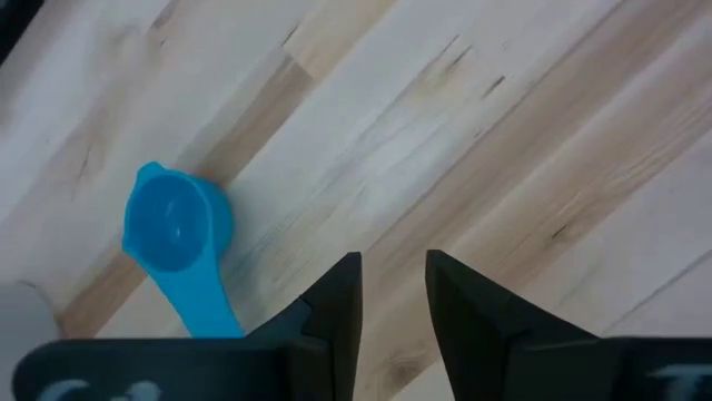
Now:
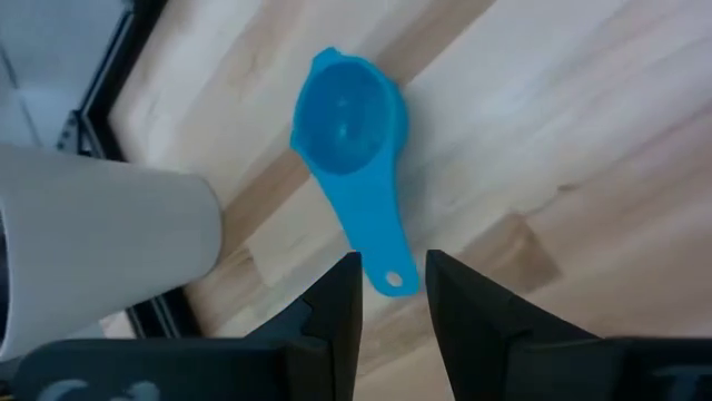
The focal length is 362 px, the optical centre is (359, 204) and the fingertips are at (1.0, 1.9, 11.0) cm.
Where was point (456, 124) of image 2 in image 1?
[274, 213]
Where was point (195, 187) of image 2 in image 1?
[21, 297]
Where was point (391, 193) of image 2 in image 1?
[216, 284]
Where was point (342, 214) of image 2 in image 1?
[179, 307]
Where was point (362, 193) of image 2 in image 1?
[191, 287]
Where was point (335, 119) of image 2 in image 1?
[163, 223]
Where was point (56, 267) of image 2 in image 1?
out of view
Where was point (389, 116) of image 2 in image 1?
[208, 220]
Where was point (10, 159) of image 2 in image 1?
out of view
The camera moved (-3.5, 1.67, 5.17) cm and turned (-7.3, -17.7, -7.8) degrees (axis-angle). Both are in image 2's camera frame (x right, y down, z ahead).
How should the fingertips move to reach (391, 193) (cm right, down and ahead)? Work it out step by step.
Same point in image 1: (216, 284)
Lens distortion: small
With the camera's turn undone = (216, 284) rotated by (7.3, 17.7, 7.8) degrees = (330, 222)
Disparity in x = 330 - 391 = -61 px
Pixels from centre = 330 - 359 = -29 px
Depth = (focal length × move right - pixels from centre × move ahead) / disparity = (362 × (-3.5) - (-29) × 5.17) / (-61) = (-1267 - (-149.93)) / (-61) = -1117.07 / (-61) = 18.3 cm
Right of the camera = (x - centre x) × depth / focal length = (391 - 359) × 18.3 / 362 = 1.6 cm
Down from the camera = (y - centre y) × depth / focal length = (193 - 204) × 18.3 / 362 = -0.6 cm
Offset = (right, down, depth) - fingertips = (1.6, -0.6, 18.3) - (1.0, 1.9, 11.0) = (0.6, -2.5, 7.3) cm
Between the fingers? no
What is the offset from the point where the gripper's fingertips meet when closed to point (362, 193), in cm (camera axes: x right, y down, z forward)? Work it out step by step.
Same point in image 1: (191, 287)
Lens distortion: small
With the camera's turn undone = (191, 287) rotated by (7.3, 17.7, 7.8) degrees = (309, 220)
Disparity in x = 309 - 362 = -53 px
Pixels from centre = 309 - 359 = -50 px
Depth = (focal length × move right - pixels from centre × move ahead) / disparity = (362 × (-3.5) - (-50) × 5.17) / (-53) = (-1267 - (-258.5)) / (-53) = -1008.5 / (-53) = 19.0 cm
Right of the camera = (x - centre x) × depth / focal length = (362 - 359) × 19.0 / 362 = 0.2 cm
Down from the camera = (y - centre y) × depth / focal length = (193 - 204) × 19.0 / 362 = -0.6 cm
Offset = (right, down, depth) - fingertips = (0.2, -0.6, 19.0) - (1.0, 1.9, 11.0) = (-0.8, -2.5, 8.0) cm
Between the fingers? no
